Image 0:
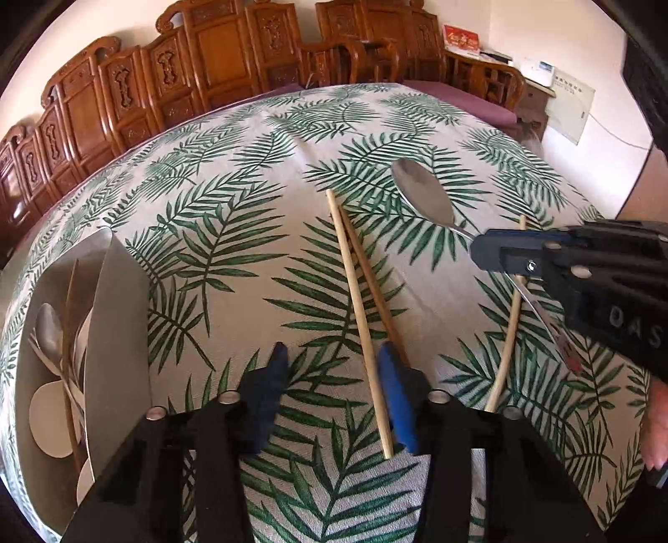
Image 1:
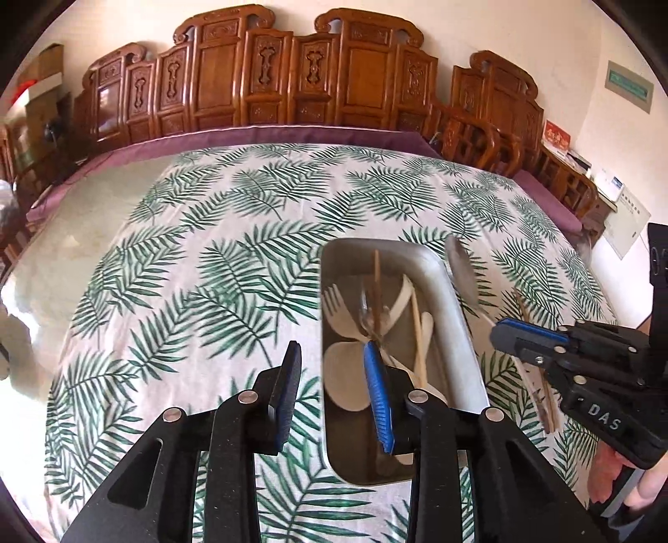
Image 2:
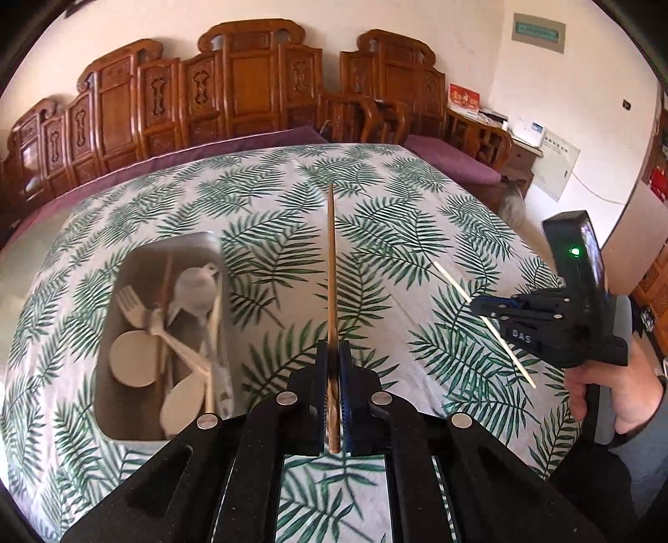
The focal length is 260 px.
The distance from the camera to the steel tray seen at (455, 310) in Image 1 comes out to 8.3 in.
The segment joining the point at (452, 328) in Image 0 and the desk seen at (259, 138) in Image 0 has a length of 12.5 in.
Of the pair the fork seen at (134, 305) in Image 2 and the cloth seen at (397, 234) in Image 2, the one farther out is the cloth.
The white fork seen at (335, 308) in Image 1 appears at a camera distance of 8.7 in.
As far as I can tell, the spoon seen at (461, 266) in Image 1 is 5.9 in from the camera.
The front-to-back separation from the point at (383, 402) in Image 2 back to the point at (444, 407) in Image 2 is 4.9 in.
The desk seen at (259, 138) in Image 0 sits 11.5 in from the camera.
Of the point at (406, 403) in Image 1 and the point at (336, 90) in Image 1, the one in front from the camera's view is the point at (406, 403) in Image 1.
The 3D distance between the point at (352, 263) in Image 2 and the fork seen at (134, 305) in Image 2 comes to 10.1 in.
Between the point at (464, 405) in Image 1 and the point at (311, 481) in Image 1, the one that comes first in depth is the point at (311, 481) in Image 1.
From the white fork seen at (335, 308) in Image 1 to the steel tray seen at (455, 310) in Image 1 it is 4.2 in.
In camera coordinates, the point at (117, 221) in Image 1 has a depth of 12.6 in.
